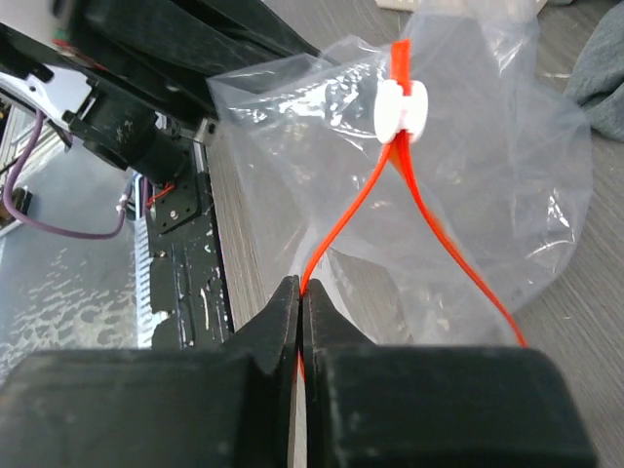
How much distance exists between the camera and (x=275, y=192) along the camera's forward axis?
0.437m

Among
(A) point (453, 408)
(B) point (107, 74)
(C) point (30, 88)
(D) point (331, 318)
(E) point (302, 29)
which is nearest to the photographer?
(A) point (453, 408)

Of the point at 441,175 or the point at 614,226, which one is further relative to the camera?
the point at 441,175

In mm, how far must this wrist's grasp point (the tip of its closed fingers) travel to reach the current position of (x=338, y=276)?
210

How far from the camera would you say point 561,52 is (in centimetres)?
33.7

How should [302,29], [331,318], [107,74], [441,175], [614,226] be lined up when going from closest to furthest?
1. [331,318]
2. [107,74]
3. [614,226]
4. [441,175]
5. [302,29]

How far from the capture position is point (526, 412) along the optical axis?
0.101 ft

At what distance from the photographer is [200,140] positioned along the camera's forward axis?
0.215m

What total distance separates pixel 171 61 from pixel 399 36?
36.6cm

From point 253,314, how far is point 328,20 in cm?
40.2

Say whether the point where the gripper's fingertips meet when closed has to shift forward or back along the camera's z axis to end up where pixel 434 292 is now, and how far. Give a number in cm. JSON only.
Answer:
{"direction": "forward", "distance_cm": 16.1}

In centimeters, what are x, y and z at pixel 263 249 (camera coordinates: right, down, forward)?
(-4.6, 1.1, 41.1)

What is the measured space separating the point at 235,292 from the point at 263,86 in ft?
0.896

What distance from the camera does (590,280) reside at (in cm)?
26.2

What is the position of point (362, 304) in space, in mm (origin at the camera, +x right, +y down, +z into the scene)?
(48, 58, 334)

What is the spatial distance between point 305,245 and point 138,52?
25.6 cm

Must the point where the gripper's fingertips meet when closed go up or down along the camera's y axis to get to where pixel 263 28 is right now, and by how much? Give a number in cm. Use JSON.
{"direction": "up", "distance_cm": 10.7}

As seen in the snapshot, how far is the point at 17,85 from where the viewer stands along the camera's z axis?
37.4 cm

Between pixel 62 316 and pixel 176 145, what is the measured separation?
29.0cm

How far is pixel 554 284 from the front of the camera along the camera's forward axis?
0.889ft

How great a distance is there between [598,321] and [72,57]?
32.7 centimetres

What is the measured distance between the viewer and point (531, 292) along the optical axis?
0.275 metres

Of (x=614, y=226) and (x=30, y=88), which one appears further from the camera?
(x=30, y=88)

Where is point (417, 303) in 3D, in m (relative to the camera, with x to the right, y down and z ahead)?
(0.091, 0.053, 0.312)

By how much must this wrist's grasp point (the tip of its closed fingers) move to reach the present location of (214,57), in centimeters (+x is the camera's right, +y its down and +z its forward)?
(-3.6, -9.3, 0.8)

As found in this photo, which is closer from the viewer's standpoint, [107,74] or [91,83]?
[107,74]

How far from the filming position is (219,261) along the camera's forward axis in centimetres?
43.7
